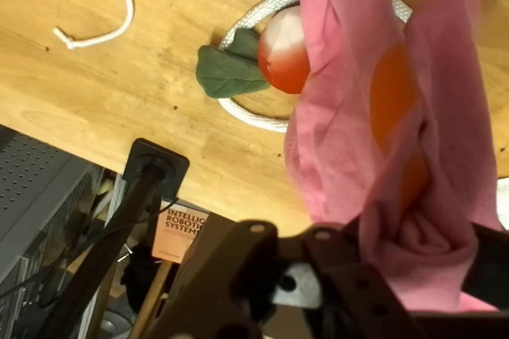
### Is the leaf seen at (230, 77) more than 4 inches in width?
no

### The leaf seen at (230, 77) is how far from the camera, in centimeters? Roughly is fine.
46 centimeters

